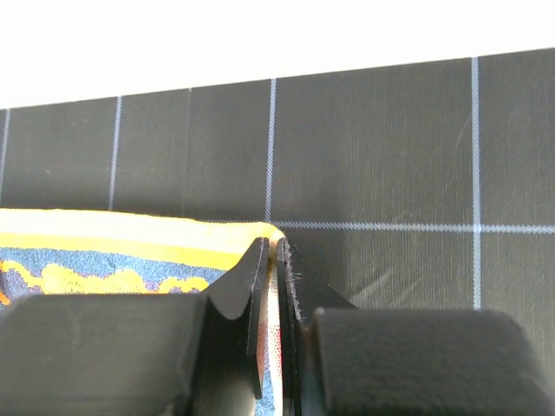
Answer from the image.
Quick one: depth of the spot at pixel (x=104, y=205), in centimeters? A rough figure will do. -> 22 centimeters, roughly.
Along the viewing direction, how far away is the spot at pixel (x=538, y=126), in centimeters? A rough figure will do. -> I'd say 16 centimeters.
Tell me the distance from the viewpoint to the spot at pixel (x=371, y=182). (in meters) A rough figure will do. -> Roughly 0.17 meters from the viewpoint.
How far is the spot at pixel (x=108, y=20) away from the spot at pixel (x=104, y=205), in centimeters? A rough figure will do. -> About 13 centimeters.
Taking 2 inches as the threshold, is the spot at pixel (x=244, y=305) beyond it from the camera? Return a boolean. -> true
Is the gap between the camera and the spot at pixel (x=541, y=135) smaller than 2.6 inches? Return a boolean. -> false
